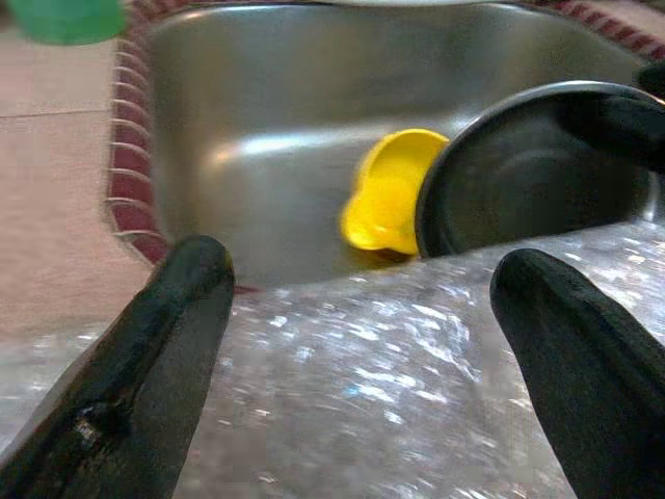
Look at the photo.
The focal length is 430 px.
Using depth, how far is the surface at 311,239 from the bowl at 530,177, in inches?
~7.2 in
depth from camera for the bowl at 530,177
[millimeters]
Depth: 251 mm.
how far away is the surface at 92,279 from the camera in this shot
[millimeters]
The depth is 134 mm.
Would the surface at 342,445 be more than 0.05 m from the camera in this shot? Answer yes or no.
Yes.
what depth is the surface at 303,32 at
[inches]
About 14.7 in.
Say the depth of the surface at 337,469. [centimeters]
Approximately 8.9 cm.
